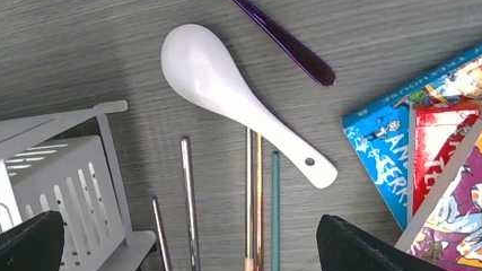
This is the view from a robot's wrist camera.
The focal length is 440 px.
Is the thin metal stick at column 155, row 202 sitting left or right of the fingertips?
Left.
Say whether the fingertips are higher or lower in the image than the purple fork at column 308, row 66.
Lower.
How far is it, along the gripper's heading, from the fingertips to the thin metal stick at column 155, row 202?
Approximately 10.5 cm.
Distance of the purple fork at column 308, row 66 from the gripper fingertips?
Approximately 15.4 cm.
